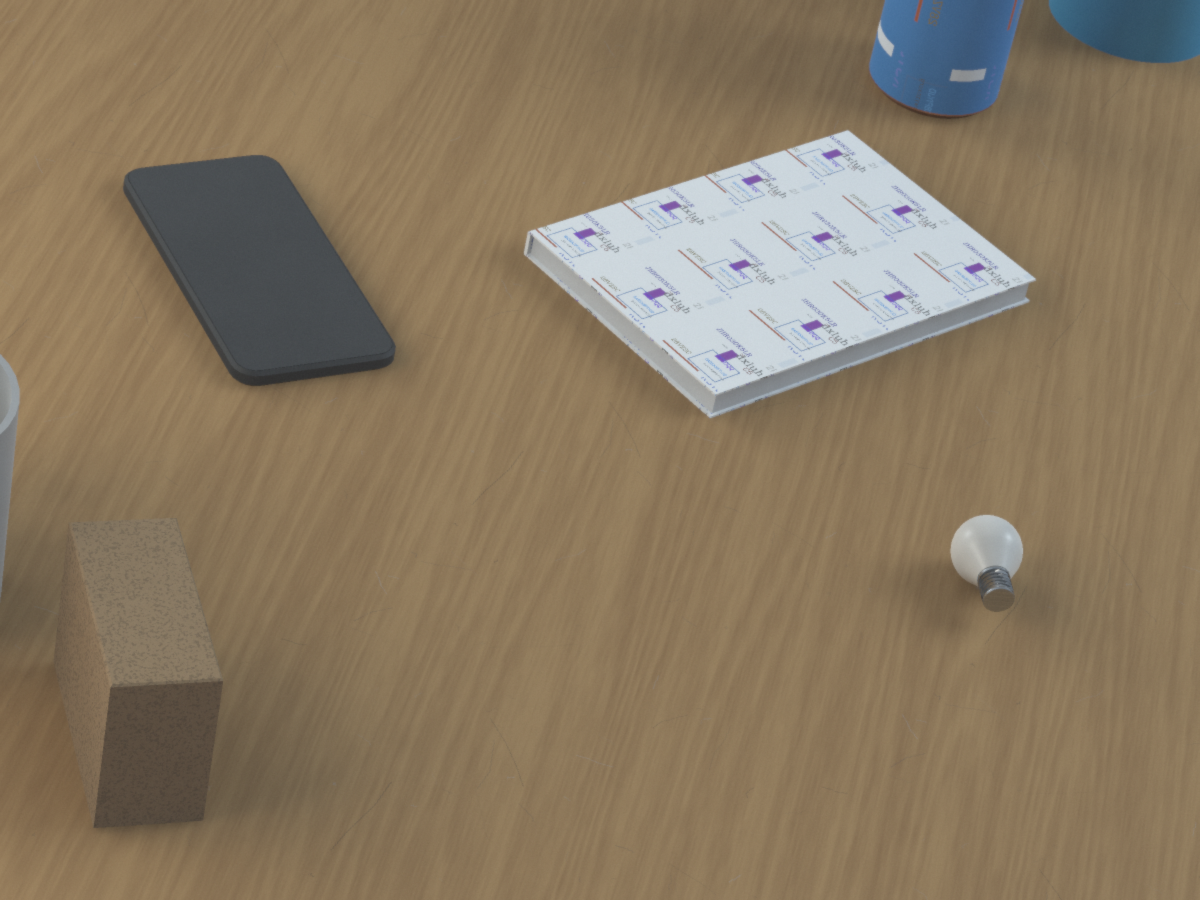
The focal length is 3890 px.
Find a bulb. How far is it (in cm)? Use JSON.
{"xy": [988, 558], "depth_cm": 161.6}
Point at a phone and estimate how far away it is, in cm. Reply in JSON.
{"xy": [258, 270], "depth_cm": 171.5}
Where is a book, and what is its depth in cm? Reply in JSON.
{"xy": [778, 271], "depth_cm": 177.3}
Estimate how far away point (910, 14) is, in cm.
189.6
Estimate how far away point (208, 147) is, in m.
1.80
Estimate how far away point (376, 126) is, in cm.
183.6
